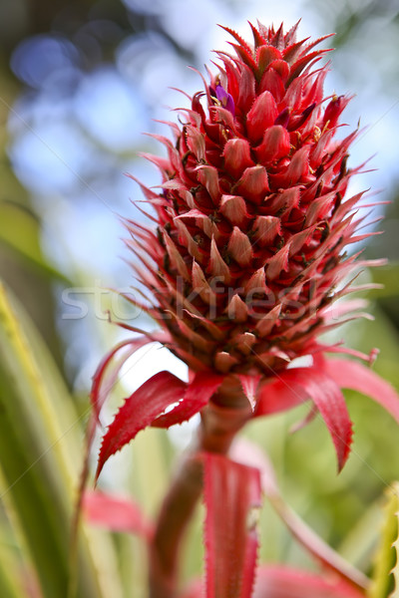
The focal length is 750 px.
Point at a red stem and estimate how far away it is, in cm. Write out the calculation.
Position in the image: (192, 486)
Edge pixels: (150, 596), (233, 387)
Span in pixels = sqrt((233 - 150)**2 + (596 - 387)**2) = 225 px
Physical span ~ 7.7 cm
Distance = focal length * physical span / span in pixels = 750 * 7.7 / 225 = 25.7 cm
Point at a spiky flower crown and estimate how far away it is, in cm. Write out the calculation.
Position in the image: (252, 212)
Edge pixels: (225, 371), (279, 30)
Span in pixels = sqrt((279 - 225)**2 + (371 - 30)**2) = 345 px
Physical span ~ 9.9 cm
Distance = focal length * physical span / span in pixels = 750 * 9.9 / 345 = 21.5 cm
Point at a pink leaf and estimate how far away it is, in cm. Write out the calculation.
Position in the image: (140, 412)
Edge pixels: (96, 478), (175, 376)
Span in pixels = sqrt((175 - 96)**2 + (478 - 376)**2) = 129 px
Physical span ~ 3.7 cm
Distance = focal length * physical span / span in pixels = 750 * 3.7 / 129 = 21.5 cm
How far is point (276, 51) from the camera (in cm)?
21.2
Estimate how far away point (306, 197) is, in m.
0.214
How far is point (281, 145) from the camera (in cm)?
20.8
